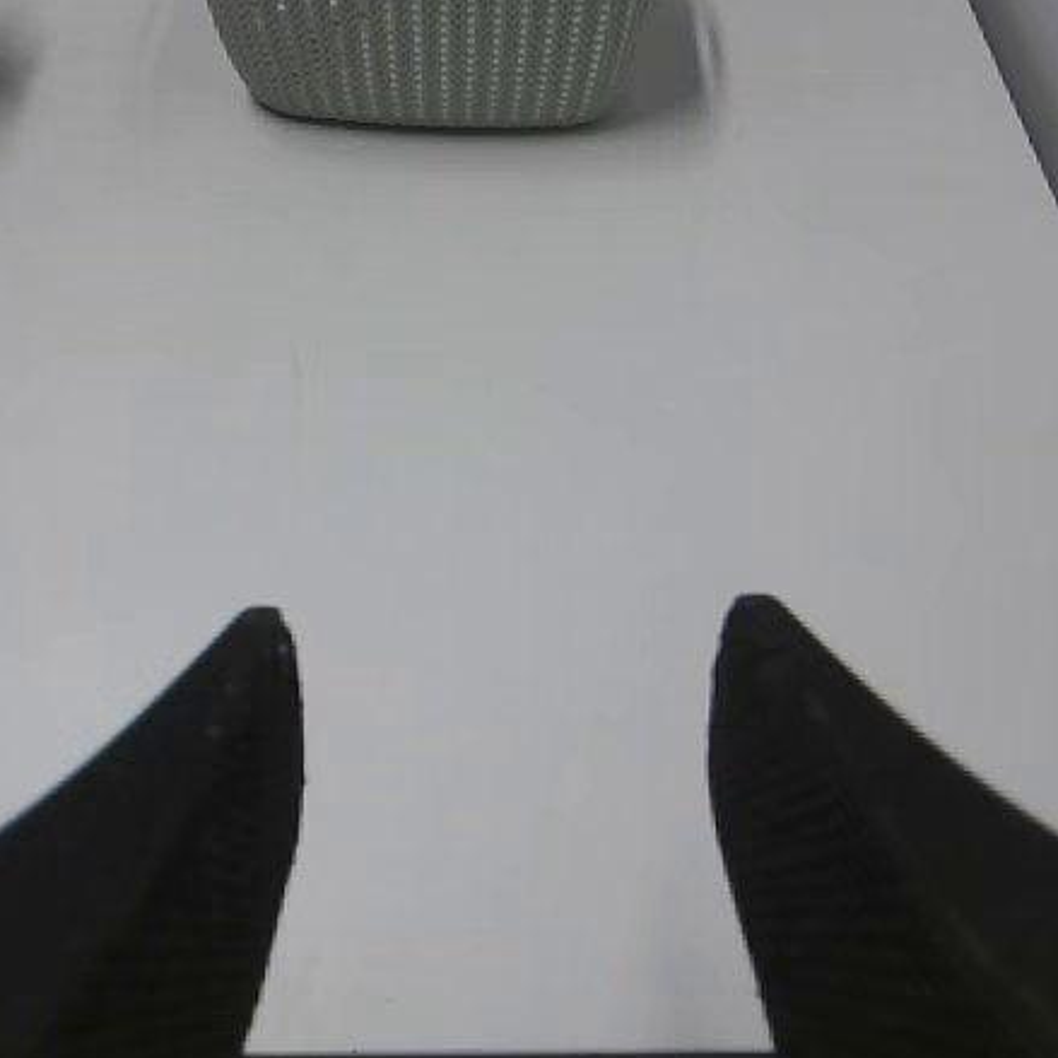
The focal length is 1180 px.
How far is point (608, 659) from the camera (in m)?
0.360
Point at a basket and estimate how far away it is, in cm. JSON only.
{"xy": [449, 22], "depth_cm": 46.1}
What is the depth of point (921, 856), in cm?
7.6
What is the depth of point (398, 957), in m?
0.306
